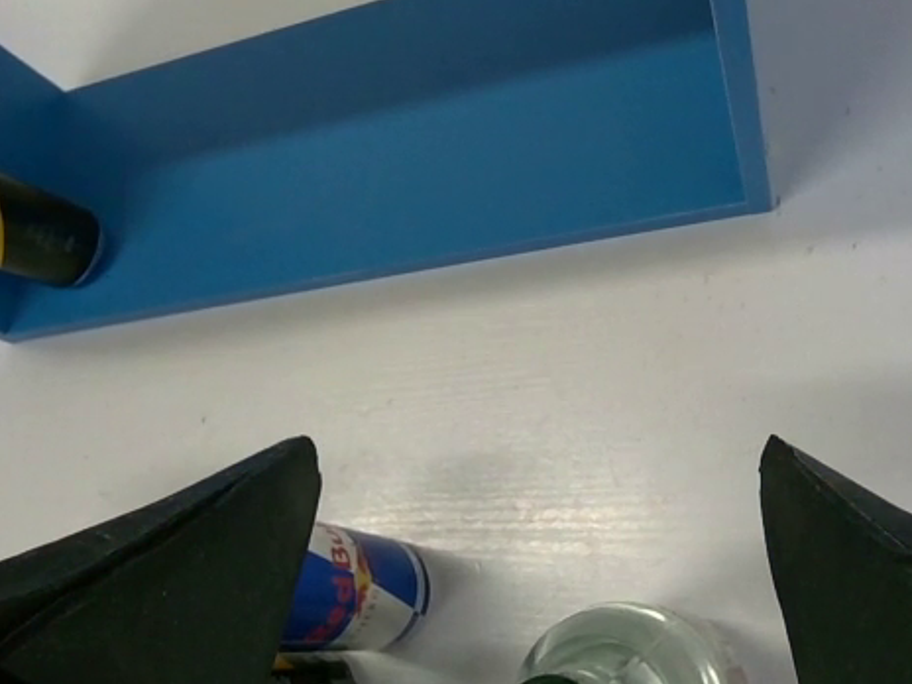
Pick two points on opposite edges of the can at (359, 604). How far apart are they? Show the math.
Real size ≈ 4.7 cm
Endpoints: (349, 649), (375, 538)
Size in pixels = √((375 - 349)² + (649 - 538)²) = 114 px
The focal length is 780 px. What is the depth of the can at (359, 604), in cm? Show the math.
Distance = focal length · real size / size in pixels = 780 · 4.7 / 114 = 32.2 cm
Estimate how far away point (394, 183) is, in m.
0.453
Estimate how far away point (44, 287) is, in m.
0.517
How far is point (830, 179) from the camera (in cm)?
38.0
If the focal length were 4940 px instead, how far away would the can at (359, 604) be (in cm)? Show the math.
Distance = focal length · real size / size in pixels = 4940 · 4.7 / 114 = 203.7 cm
